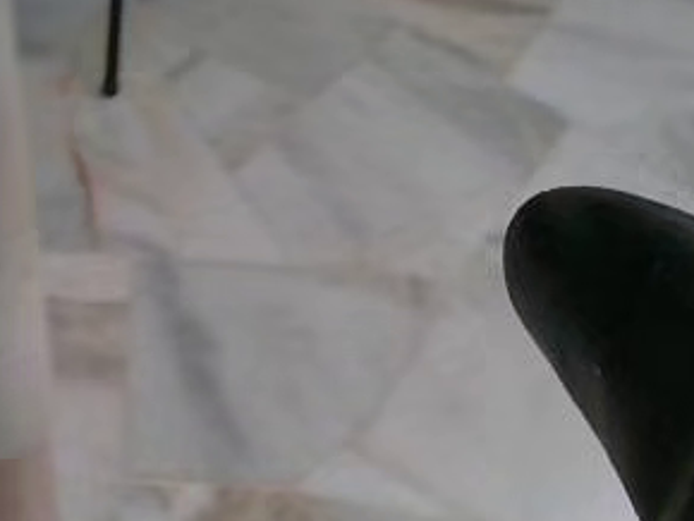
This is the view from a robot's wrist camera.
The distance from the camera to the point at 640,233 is 9.3cm.
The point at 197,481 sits 89.8cm from the camera.
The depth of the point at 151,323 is 102.8cm.
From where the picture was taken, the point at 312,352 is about 104.8cm away.
